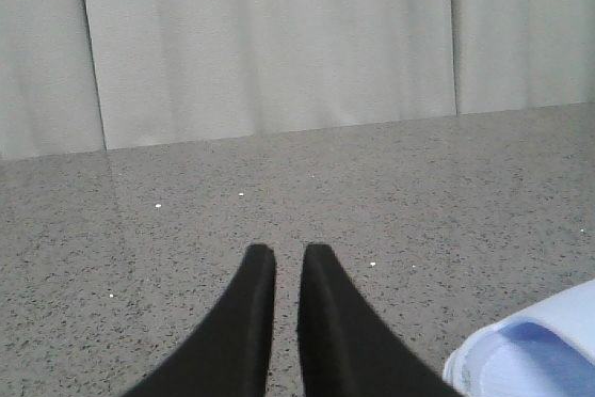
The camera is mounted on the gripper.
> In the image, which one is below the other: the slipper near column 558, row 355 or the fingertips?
The slipper near column 558, row 355.
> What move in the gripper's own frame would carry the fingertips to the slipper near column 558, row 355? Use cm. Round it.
right 12, down 10, forward 8
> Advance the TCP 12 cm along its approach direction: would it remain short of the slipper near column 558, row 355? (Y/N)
N.
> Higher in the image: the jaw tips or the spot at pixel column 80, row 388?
The jaw tips.
